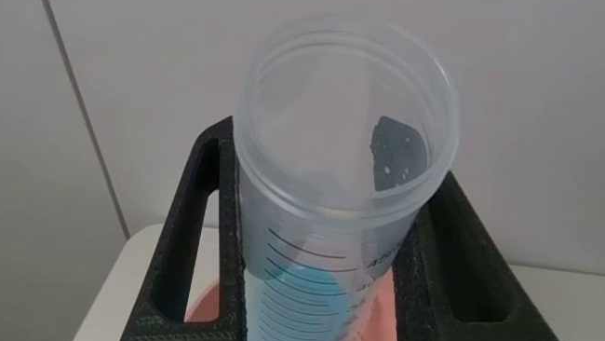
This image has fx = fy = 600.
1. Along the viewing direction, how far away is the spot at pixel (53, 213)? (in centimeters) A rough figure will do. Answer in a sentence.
The picture puts the spot at pixel (53, 213) at a depth of 50 cm.
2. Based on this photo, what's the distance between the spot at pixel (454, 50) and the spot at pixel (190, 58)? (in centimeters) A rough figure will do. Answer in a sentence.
Between the spot at pixel (454, 50) and the spot at pixel (190, 58), the distance is 15 cm.
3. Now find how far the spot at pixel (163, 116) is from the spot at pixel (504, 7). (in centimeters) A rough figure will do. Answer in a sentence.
The distance from the spot at pixel (504, 7) to the spot at pixel (163, 116) is 22 cm.
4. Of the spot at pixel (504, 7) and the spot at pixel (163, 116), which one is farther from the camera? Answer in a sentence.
Checking the spot at pixel (163, 116) against the spot at pixel (504, 7), the farther from the camera turns out to be the spot at pixel (163, 116).
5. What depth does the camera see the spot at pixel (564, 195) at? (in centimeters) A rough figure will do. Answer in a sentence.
The spot at pixel (564, 195) has a depth from the camera of 38 cm.
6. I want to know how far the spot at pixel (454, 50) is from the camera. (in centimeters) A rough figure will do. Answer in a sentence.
The spot at pixel (454, 50) lies at roughly 32 cm from the camera.
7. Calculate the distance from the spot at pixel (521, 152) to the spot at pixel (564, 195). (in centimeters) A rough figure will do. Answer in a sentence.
Measured point to point, the spot at pixel (521, 152) and the spot at pixel (564, 195) are 4 cm apart.
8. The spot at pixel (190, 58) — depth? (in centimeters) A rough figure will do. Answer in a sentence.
Relative to the camera, the spot at pixel (190, 58) sits at a depth of 36 cm.
